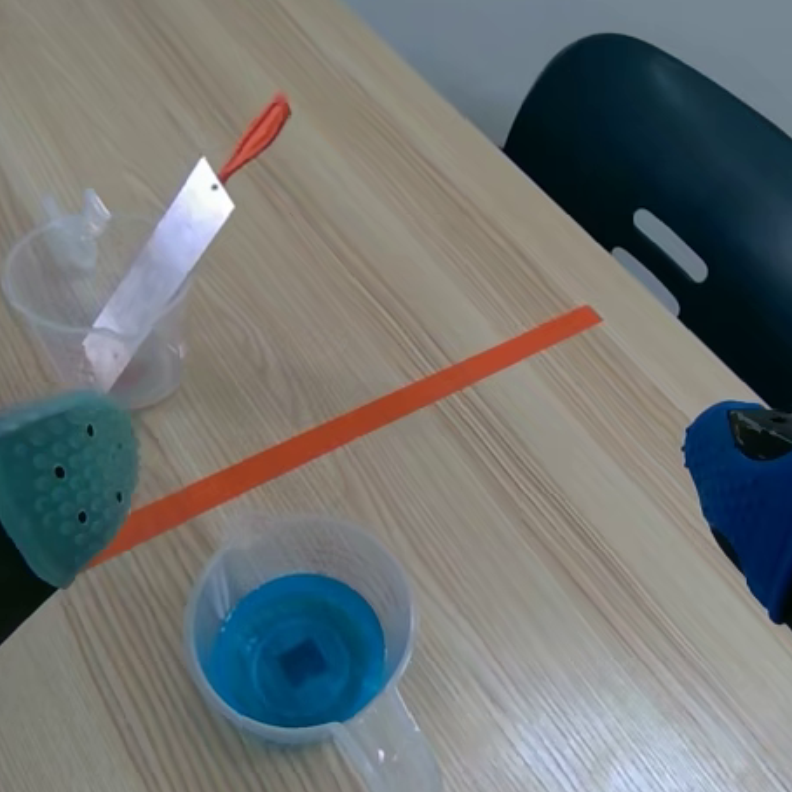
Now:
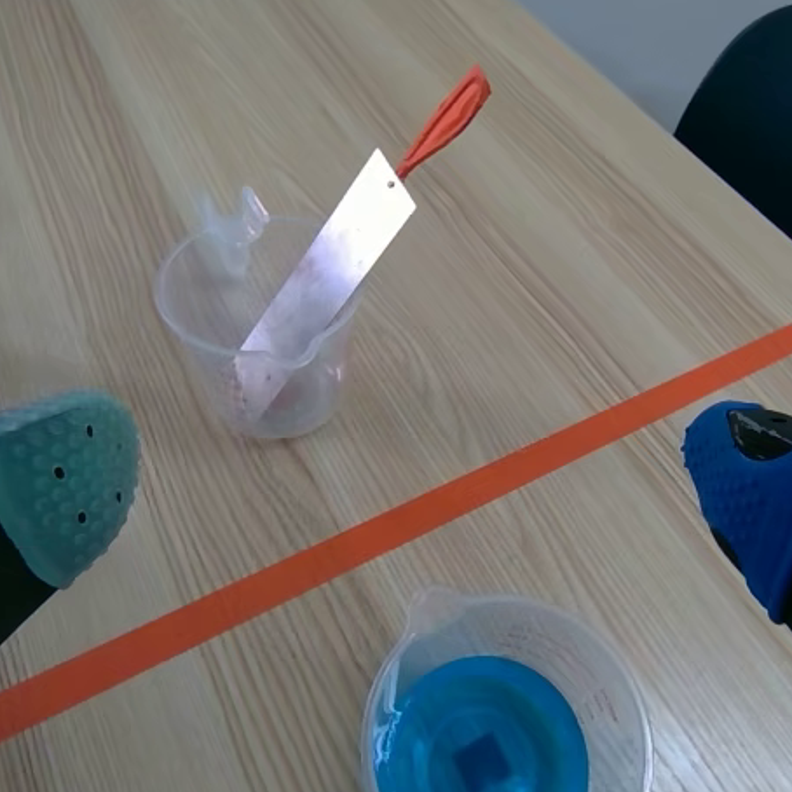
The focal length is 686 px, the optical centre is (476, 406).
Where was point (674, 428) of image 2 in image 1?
[481, 394]
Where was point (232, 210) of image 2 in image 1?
[79, 207]
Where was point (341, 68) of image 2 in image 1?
[188, 75]
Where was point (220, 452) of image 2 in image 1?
hidden
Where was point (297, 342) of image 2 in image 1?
[138, 324]
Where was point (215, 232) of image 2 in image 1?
[59, 227]
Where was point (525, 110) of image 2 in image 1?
[363, 119]
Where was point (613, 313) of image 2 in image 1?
[432, 298]
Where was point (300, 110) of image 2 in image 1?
[148, 114]
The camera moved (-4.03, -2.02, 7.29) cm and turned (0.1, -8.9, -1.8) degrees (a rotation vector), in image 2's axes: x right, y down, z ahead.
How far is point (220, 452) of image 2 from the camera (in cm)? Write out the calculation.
In image 1: hidden, so can't triangulate
Depth ≈ 36.4 cm
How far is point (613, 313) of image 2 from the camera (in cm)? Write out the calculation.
In image 1: (432, 298)
Lens distortion: small
Corrected for the turn = (432, 298) rotated by (-0.1, 8.9, 1.8) degrees = (542, 299)
Shift in x = 542 − 613 = -71 px
Pixels from centre = 542 − 476 = 66 px
Depth = (focal length × move right − pixels from centre × move ahead) / shift = (686 × (-4.03) − 66 × 7.29) / (-71) = (-2764.58 − 481.14) / (-71) = -3245.72 / (-71) = 45.7 cm
